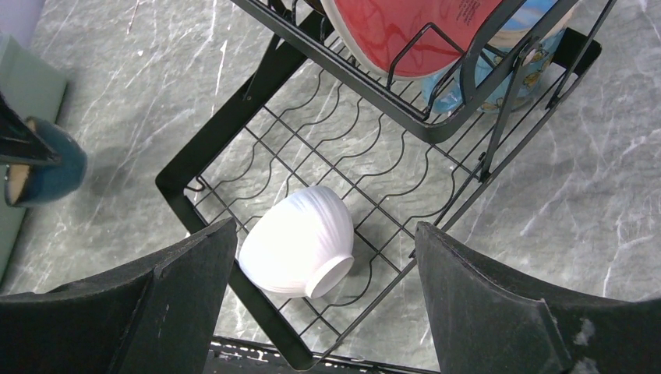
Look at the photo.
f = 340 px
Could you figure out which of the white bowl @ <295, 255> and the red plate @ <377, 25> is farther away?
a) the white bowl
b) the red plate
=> a
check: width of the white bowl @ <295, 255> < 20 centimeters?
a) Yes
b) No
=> a
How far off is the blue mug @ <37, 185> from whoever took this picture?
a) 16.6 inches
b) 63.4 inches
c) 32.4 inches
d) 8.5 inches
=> a
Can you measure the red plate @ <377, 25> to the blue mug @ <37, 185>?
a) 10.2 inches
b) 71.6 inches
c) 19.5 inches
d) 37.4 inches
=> c
